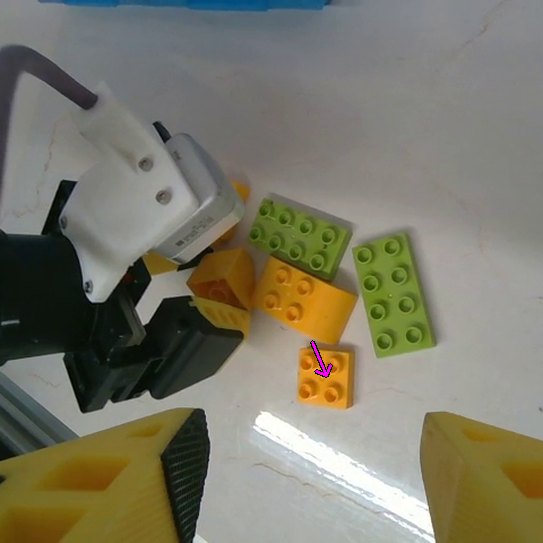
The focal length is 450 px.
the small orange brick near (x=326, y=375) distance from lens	10 inches
